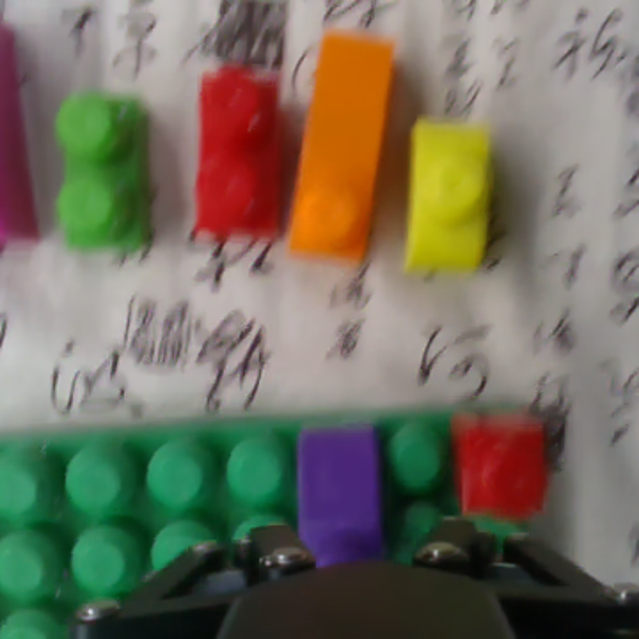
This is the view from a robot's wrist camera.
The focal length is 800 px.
- Turn this photo 90° to the right: does the yellow-green brick at column 449, row 194 end up below or above the purple blok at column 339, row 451?
- Below.
- Suppose the picture is mirrored left-to-right. Is the yellow-green brick at column 449, row 194 then to the left or right of the purple blok?
- Left.
